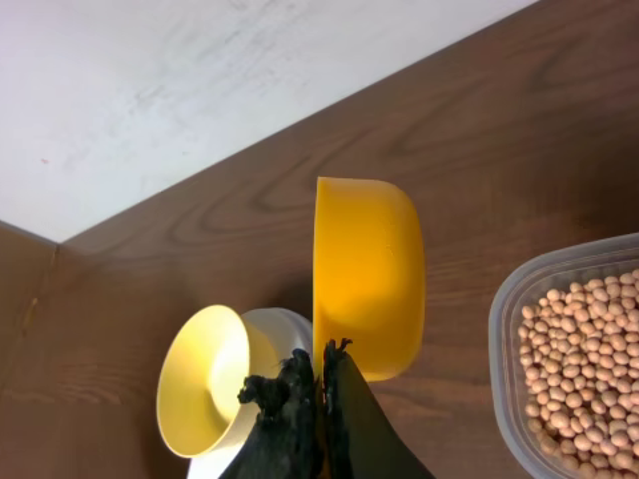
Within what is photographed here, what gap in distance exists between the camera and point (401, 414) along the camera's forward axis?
0.317 meters

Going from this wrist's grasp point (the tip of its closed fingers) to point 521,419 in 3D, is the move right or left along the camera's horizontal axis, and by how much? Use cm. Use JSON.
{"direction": "right", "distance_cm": 10.0}

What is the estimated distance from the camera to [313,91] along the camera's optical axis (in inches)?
19.95

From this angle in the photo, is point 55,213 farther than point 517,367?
Yes

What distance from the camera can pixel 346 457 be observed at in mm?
61

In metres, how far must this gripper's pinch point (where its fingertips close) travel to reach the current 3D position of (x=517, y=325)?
0.176

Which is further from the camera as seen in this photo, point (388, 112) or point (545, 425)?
point (388, 112)

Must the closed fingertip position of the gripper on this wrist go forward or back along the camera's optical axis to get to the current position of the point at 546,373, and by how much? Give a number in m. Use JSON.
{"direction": "forward", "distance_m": 0.126}

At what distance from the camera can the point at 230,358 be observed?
15.08 inches

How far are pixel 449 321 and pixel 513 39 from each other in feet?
0.864

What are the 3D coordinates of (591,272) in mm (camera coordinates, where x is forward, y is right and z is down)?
(222, 138, 17)

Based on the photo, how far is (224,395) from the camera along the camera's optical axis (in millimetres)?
376

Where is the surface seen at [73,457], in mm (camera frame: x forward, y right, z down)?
(581, -338, 300)

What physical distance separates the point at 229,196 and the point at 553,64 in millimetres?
404

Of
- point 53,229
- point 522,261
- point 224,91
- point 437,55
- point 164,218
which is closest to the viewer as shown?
point 522,261

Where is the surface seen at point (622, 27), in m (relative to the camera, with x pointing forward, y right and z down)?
(0.331, 0.230, -0.161)

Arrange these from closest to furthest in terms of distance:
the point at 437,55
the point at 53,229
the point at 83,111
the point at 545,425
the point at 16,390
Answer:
1. the point at 545,425
2. the point at 437,55
3. the point at 83,111
4. the point at 16,390
5. the point at 53,229

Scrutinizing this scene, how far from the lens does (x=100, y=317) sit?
70.3 cm

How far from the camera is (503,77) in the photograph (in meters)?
0.381

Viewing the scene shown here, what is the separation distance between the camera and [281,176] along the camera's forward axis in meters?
0.533

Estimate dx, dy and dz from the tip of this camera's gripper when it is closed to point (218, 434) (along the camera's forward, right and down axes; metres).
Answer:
(0.269, -0.082, 0.131)

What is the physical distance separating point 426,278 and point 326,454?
29.6cm

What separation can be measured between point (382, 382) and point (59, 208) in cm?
78.3

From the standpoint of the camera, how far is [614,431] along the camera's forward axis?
0.638ft

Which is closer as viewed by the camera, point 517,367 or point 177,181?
point 517,367

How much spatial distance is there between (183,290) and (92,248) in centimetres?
39.6

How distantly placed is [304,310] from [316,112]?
25.7 cm
